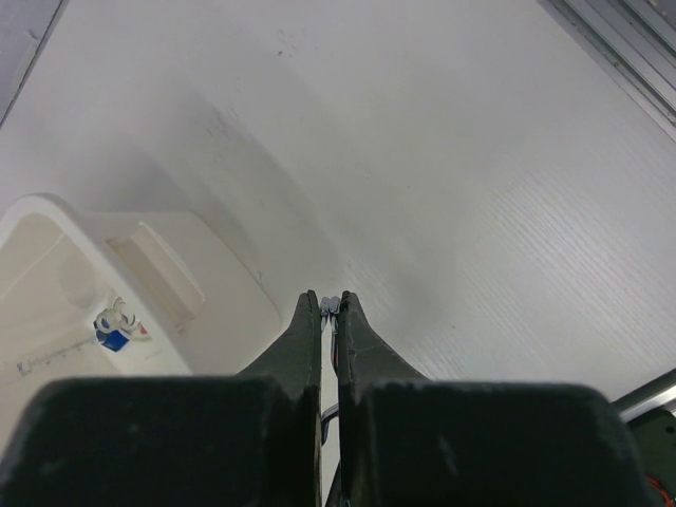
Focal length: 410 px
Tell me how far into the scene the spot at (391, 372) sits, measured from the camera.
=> Approx. 8.1 centimeters.
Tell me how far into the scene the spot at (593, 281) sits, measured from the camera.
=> Approx. 35.4 centimeters.
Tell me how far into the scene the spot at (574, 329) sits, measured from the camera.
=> Approx. 36.6 centimeters.
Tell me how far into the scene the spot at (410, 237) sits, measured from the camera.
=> Approx. 39.7 centimeters.
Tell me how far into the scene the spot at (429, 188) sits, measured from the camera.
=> Approx. 38.3 centimeters.
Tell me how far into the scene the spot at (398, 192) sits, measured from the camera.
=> Approx. 39.3 centimeters.
